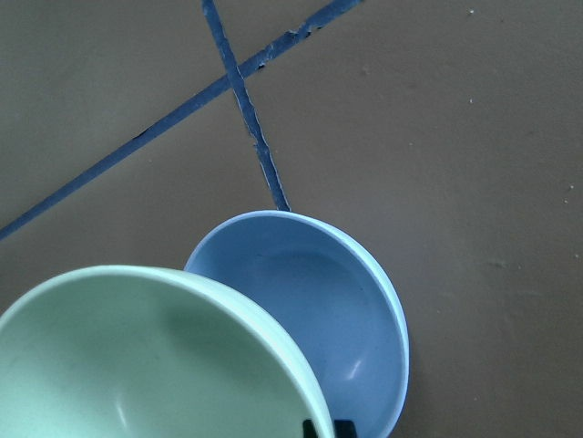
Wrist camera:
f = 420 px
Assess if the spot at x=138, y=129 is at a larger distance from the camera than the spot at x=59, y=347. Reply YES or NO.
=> YES
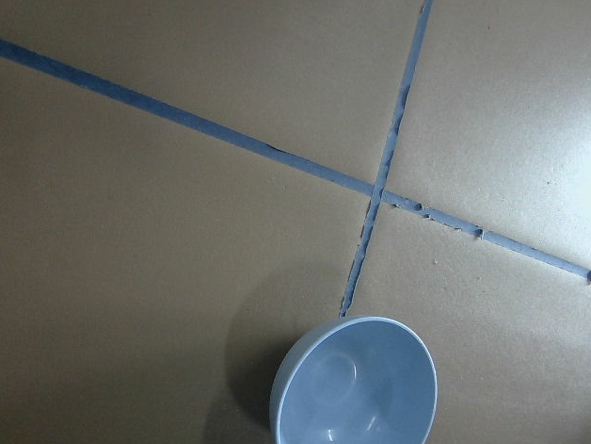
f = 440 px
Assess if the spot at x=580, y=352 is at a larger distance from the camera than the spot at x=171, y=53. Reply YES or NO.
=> YES
